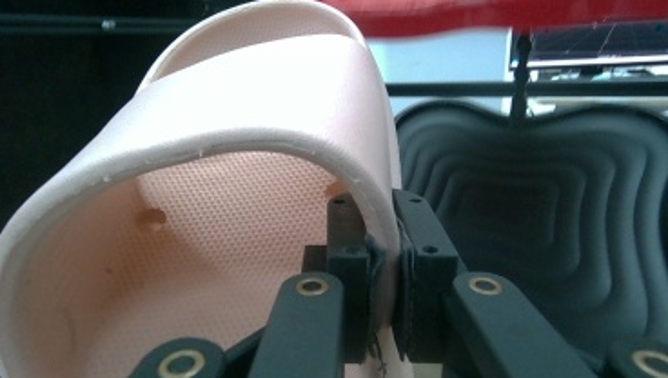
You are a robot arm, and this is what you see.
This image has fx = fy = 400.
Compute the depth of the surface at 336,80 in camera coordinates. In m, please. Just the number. 0.110
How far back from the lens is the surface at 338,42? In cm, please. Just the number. 16.0
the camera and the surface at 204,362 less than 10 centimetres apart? yep
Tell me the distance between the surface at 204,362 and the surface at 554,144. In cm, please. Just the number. 39.8
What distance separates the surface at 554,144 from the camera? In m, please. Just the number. 0.374
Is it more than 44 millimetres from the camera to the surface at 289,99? yep
